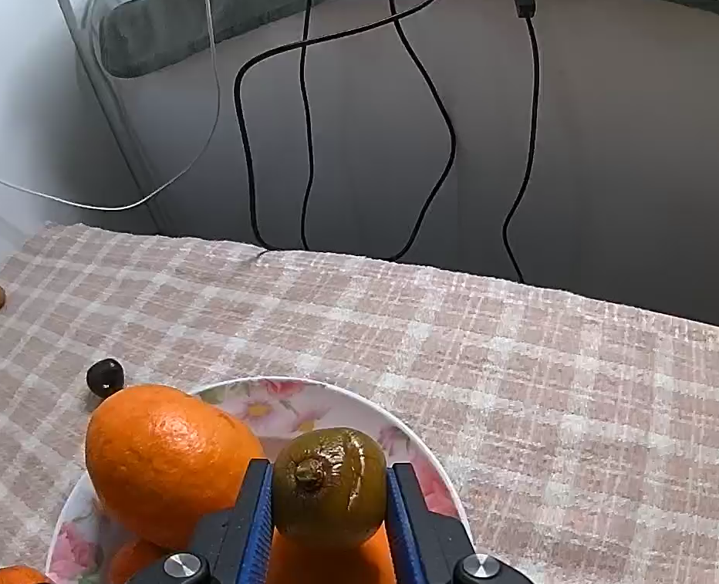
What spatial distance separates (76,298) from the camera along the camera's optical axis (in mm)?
345

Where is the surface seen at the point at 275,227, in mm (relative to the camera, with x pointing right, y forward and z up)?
(-95, 532, 74)

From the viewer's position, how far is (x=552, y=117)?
328 millimetres

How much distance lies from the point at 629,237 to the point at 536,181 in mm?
93

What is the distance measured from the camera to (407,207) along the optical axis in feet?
1.456

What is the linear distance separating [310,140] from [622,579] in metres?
0.414

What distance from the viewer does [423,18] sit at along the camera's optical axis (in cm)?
31.6

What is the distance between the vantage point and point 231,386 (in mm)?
213

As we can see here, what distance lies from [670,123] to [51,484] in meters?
0.479

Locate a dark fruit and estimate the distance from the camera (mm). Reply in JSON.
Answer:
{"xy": [106, 376], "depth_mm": 255}

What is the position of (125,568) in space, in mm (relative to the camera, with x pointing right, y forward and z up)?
(-88, 141, -102)

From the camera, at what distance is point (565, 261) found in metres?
0.405

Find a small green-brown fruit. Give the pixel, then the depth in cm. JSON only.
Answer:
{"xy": [332, 485], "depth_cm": 10.3}

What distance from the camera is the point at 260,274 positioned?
1.063ft

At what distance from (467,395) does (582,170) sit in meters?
0.227

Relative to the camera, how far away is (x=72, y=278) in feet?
1.205

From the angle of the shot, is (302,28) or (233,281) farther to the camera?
(302,28)

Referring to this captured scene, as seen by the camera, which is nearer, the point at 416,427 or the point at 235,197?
the point at 416,427

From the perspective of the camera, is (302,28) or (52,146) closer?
(302,28)

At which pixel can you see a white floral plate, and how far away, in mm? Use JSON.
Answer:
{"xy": [410, 443], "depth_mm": 179}
